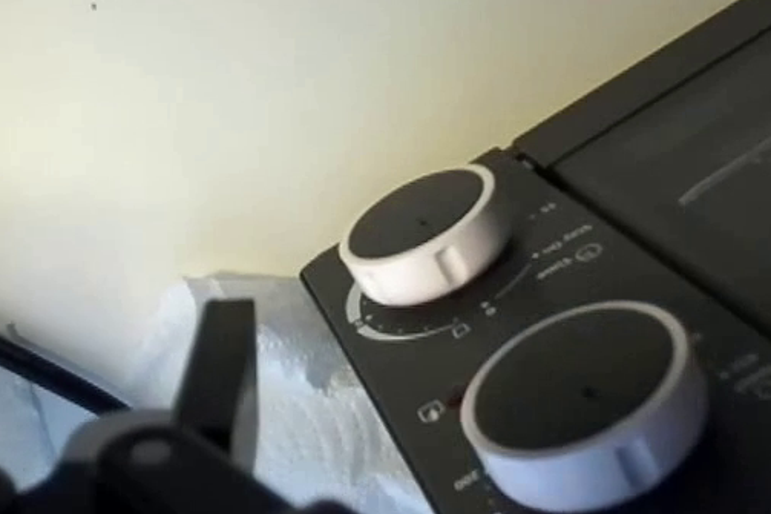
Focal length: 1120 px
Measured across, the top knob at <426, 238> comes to 3.8 cm.
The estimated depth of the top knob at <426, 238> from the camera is 25.7 cm.
